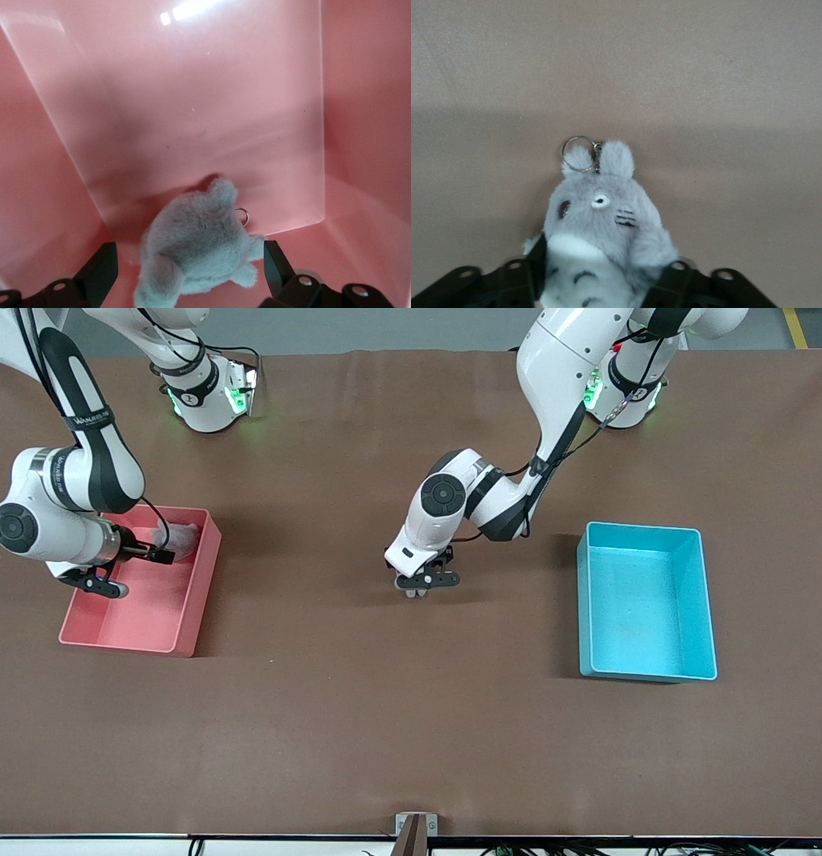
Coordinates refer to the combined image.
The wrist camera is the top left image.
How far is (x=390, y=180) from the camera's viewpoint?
153 mm

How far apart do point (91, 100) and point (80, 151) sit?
46mm

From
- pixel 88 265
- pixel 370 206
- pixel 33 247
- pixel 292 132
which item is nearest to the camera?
pixel 88 265

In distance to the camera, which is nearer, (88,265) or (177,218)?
(88,265)

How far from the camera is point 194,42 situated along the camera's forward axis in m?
0.18

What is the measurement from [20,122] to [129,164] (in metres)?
0.08

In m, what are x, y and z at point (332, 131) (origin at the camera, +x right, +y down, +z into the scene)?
(0.102, -0.019, 0.201)

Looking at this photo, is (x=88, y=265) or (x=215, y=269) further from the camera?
(x=215, y=269)

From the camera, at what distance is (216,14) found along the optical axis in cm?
17.0

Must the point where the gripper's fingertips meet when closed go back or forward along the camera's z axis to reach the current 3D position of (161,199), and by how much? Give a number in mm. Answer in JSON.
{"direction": "forward", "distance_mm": 69}

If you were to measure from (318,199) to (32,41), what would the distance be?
0.891ft

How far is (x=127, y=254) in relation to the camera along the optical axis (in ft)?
0.85

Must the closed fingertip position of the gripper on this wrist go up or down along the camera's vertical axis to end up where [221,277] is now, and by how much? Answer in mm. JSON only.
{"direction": "down", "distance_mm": 32}

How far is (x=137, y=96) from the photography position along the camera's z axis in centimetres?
19.0

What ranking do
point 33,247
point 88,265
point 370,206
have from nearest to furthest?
1. point 88,265
2. point 33,247
3. point 370,206

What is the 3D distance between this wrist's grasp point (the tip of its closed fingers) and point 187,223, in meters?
0.02

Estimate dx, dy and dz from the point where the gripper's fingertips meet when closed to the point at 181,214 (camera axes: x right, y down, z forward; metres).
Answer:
(-0.007, -0.018, 0.014)

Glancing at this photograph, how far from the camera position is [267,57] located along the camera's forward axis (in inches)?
7.29

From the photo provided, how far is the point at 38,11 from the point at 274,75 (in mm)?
168

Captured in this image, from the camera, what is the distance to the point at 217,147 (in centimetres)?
21.4

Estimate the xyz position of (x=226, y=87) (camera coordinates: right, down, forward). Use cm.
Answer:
(1.6, -5.2, 19.2)

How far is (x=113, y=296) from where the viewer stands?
229 millimetres

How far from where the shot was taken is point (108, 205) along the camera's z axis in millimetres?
231

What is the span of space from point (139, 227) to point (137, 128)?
0.344 feet

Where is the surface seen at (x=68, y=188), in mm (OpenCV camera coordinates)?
(-113, 28, 201)

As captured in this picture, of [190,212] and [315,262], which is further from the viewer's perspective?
[315,262]

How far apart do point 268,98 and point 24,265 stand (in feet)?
0.66
